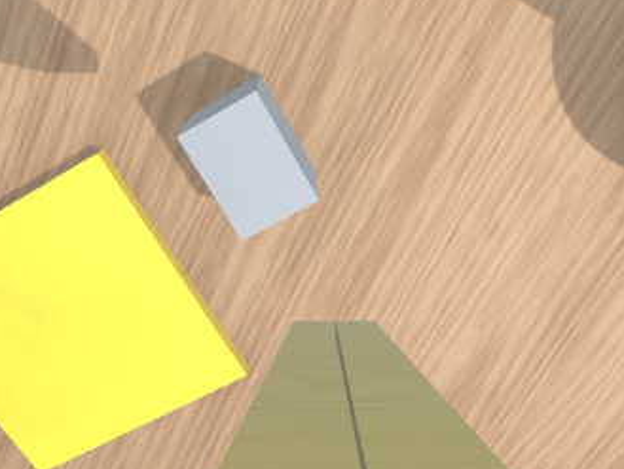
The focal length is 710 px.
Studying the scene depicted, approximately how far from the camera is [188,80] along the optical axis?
0.244 metres

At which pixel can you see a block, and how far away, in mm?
(251, 158), 220 mm

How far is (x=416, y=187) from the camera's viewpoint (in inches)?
10.24

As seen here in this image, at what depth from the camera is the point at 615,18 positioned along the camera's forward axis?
242mm

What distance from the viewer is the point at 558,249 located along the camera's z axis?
27.0cm

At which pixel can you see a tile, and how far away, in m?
(69,316), 0.267 m

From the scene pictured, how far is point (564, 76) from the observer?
0.248 m
